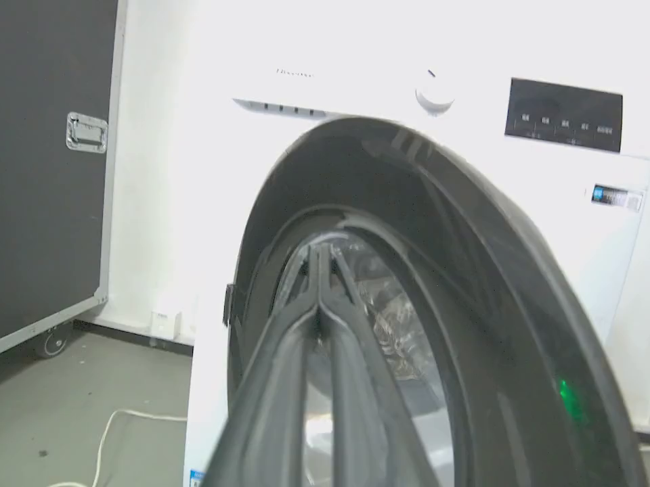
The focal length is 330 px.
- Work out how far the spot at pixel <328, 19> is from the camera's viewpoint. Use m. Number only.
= 0.466
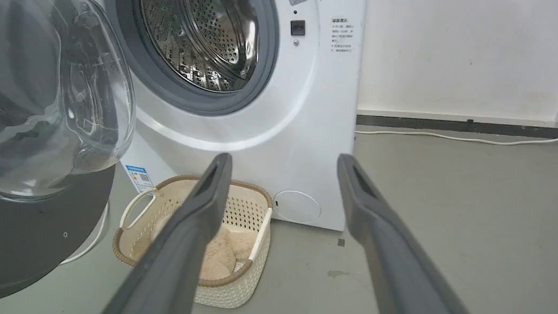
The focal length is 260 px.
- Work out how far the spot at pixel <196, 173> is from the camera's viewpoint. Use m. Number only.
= 0.647
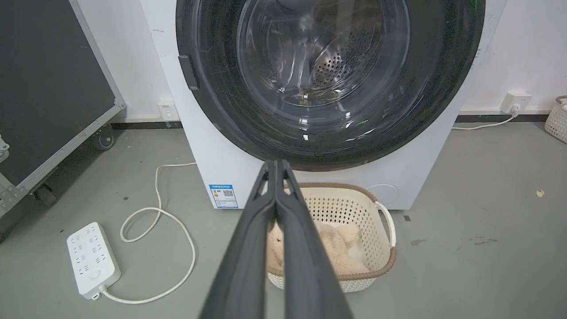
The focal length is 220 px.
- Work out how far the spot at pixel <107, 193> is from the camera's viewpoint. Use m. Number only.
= 0.827
